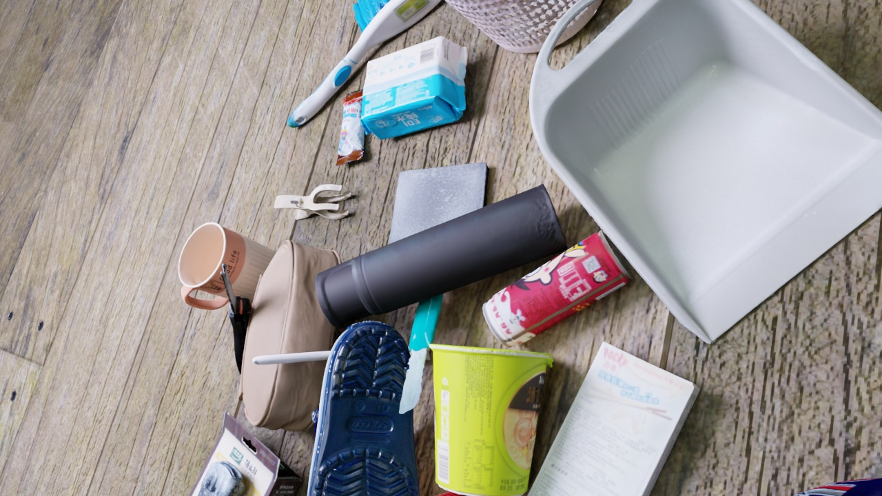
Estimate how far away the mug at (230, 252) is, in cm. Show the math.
Edges: (237, 232), (200, 309)
Actual size parallel to the image plane ~ 10.8 cm
Apparent size = sqrt((237 - 200)**2 + (309 - 232)**2) = 85 px
Focal length ~ 630 px
Distance = focal length * actual size / apparent size = 630 * 10.8 / 85 = 80.0 cm
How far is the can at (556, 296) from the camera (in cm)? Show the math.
Edges: (489, 329), (616, 255)
Actual size parallel to the image plane ~ 13.6 cm
Apparent size = sqrt((616 - 489)**2 + (329 - 255)**2) = 147 px
Distance = focal length * actual size / apparent size = 630 * 13.6 / 147 = 58.3 cm
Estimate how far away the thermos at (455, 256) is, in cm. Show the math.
Edges: (320, 308), (557, 216)
Actual size parallel to the image plane ~ 25.3 cm
Apparent size = sqrt((557 - 320)**2 + (308 - 216)**2) = 254 px
Distance = focal length * actual size / apparent size = 630 * 25.3 / 254 = 62.8 cm
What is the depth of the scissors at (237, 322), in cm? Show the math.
Edges: (222, 263), (240, 371)
Actual size parallel to the image plane ~ 12.3 cm
Apparent size = sqrt((240 - 222)**2 + (371 - 263)**2) = 109 px
Distance = focal length * actual size / apparent size = 630 * 12.3 / 109 = 71.1 cm
